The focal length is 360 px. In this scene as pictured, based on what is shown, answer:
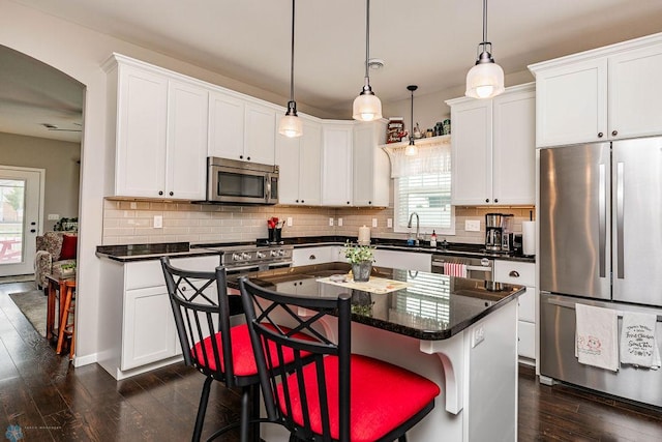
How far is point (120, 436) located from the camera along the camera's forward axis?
2.04 metres

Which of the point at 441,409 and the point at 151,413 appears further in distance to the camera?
the point at 151,413

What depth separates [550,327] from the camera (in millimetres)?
2857

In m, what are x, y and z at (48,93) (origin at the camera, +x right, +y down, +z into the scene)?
(-3.60, -1.62, 4.63)

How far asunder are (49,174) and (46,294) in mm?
3127

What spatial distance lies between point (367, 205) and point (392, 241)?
0.59m

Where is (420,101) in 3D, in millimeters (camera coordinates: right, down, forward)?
(1123, -1493, 4570)

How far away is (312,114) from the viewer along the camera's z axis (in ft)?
16.8

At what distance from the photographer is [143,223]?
3359 millimetres

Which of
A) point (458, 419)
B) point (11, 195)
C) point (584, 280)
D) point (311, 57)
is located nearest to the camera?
point (458, 419)

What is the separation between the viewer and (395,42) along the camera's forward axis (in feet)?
10.6

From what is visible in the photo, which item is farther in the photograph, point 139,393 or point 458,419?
point 139,393

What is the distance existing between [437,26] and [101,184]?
10.1ft

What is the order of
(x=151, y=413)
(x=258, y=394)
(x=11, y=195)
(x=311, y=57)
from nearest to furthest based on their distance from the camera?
(x=258, y=394)
(x=151, y=413)
(x=311, y=57)
(x=11, y=195)

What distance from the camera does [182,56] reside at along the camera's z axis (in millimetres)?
3598

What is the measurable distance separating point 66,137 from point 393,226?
6720 millimetres

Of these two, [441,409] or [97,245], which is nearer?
[441,409]

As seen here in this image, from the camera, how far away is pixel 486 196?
364 centimetres

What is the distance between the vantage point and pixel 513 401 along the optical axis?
1836 mm

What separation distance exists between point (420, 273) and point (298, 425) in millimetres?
1351

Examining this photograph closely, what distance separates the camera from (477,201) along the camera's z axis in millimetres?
3713

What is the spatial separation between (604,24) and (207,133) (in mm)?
3486

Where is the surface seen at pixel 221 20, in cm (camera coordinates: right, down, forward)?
(-87, -161, 292)
